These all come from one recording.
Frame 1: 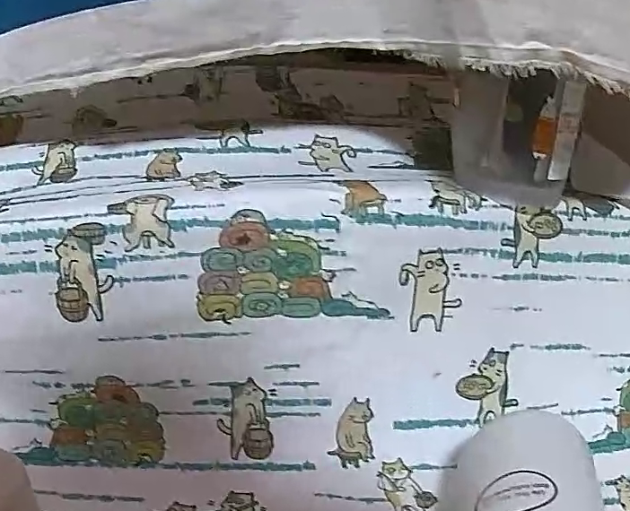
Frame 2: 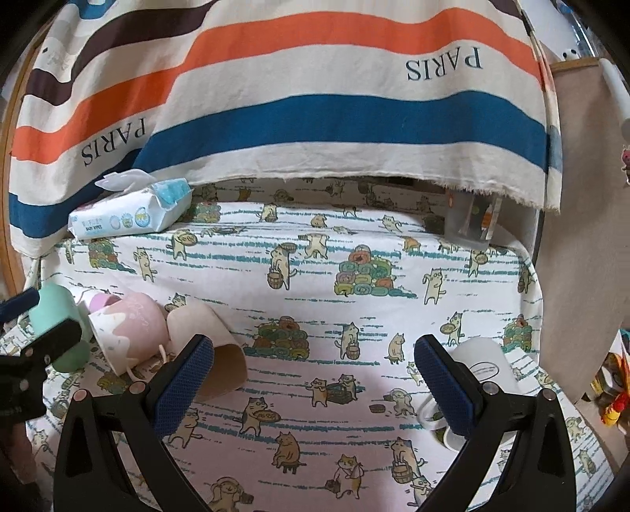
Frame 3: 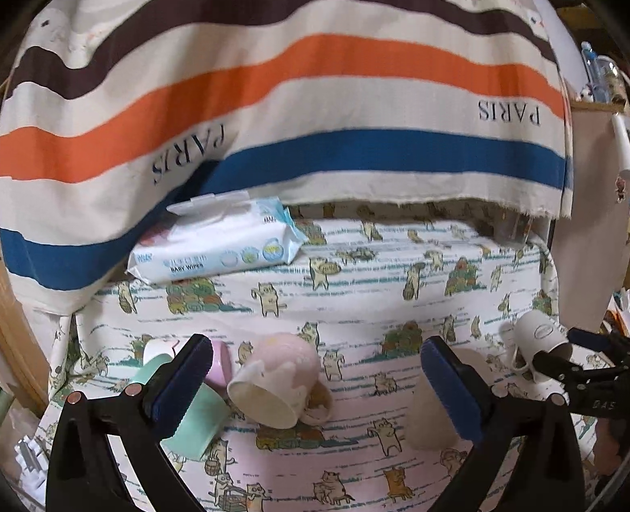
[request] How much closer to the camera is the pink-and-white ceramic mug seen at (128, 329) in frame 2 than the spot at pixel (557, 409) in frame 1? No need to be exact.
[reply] 14 cm
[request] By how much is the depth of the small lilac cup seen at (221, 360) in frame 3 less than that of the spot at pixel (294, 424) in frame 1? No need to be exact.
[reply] 6 cm
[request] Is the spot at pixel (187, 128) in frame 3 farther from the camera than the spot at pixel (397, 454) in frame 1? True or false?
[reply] false
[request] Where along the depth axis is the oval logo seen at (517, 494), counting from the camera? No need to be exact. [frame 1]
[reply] about 20 cm
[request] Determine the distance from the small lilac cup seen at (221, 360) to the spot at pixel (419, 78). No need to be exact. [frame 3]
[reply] about 46 cm
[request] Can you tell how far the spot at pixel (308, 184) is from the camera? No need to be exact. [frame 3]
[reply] about 35 cm
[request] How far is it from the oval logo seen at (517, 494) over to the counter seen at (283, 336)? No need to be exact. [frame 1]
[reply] about 16 cm
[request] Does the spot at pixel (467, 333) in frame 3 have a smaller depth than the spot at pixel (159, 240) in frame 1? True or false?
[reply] false
